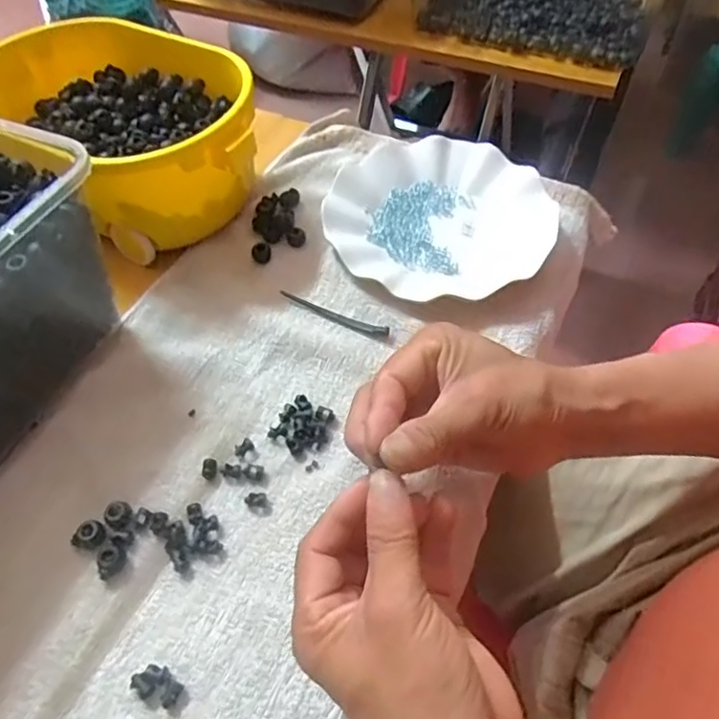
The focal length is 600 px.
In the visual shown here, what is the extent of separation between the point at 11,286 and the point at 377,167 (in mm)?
309

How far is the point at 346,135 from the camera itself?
576 mm

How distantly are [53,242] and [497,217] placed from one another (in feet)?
1.073

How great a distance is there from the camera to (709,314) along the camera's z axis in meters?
0.977

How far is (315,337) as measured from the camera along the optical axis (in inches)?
17.03

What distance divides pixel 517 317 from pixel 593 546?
16.7 centimetres

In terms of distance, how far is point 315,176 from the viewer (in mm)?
543

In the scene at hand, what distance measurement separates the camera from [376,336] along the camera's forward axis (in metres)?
0.437

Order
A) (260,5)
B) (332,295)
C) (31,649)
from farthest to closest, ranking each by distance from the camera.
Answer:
1. (260,5)
2. (332,295)
3. (31,649)

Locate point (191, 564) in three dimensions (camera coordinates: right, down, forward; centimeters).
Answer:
(-9.6, 11.8, 34.4)

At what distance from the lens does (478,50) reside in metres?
0.684

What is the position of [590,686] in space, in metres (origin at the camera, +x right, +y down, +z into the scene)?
(0.135, 0.190, 0.349)

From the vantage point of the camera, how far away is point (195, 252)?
19.24 inches

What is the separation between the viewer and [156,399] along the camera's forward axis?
0.410m

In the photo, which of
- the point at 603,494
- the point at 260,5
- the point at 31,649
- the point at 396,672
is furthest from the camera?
the point at 260,5

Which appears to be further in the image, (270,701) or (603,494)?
(603,494)

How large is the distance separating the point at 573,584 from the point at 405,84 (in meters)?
1.282

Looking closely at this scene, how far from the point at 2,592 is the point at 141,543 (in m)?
0.079

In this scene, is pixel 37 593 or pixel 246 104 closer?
pixel 37 593

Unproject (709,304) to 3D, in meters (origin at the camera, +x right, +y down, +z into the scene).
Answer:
(0.566, -0.089, 0.968)

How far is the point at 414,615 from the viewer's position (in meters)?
0.238

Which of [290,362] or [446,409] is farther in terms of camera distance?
[290,362]

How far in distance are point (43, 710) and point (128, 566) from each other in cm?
7.7
